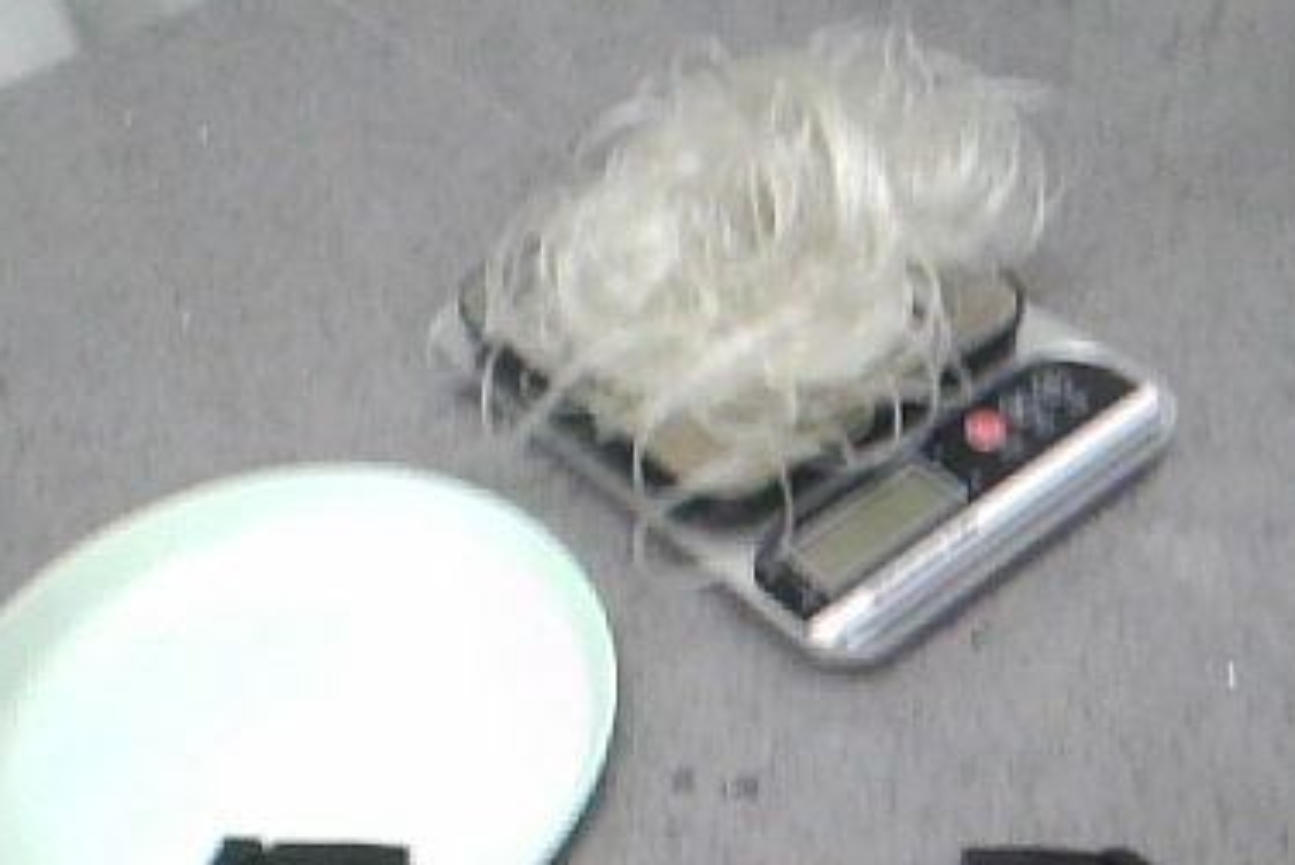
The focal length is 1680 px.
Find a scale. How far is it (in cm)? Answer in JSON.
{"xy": [876, 539], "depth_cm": 47.2}
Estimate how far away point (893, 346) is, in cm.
47.6
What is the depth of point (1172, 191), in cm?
60.4
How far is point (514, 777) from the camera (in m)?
0.443
